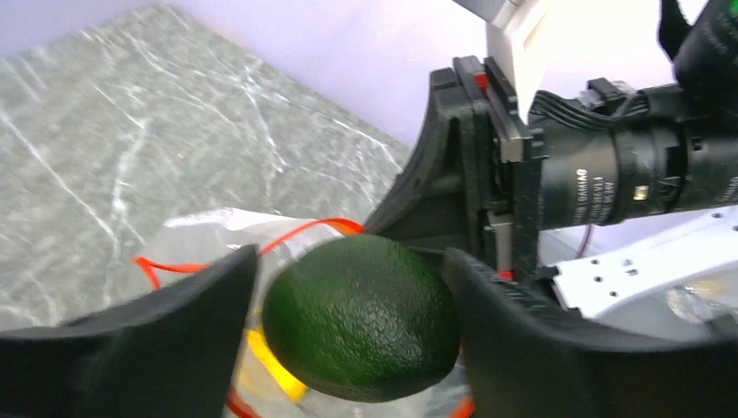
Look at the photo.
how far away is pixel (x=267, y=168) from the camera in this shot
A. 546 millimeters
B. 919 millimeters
A.
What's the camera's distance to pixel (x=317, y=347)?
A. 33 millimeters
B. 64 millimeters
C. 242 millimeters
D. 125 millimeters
D.
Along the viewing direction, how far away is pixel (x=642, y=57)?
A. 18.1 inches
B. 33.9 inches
A.
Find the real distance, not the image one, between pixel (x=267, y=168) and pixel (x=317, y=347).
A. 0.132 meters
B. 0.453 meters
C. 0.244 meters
B.
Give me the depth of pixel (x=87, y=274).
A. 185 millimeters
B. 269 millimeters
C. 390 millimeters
C.
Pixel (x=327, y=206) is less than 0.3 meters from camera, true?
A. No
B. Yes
A.
